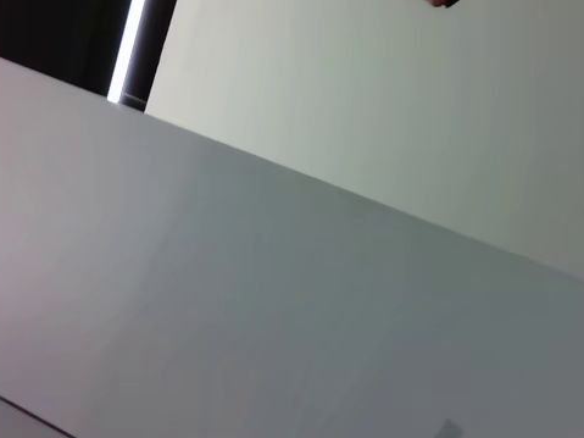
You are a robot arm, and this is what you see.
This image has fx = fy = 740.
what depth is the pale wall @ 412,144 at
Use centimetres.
About 230.0 cm.
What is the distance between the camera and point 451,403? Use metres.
Its depth is about 0.766 m.
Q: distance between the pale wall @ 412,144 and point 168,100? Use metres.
Around 0.947 m, point to point.
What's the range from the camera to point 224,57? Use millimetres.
I'd estimate 2561 mm.
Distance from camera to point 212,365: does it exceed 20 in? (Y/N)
Y
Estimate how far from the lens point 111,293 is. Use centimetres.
Maybe 88.8 cm.
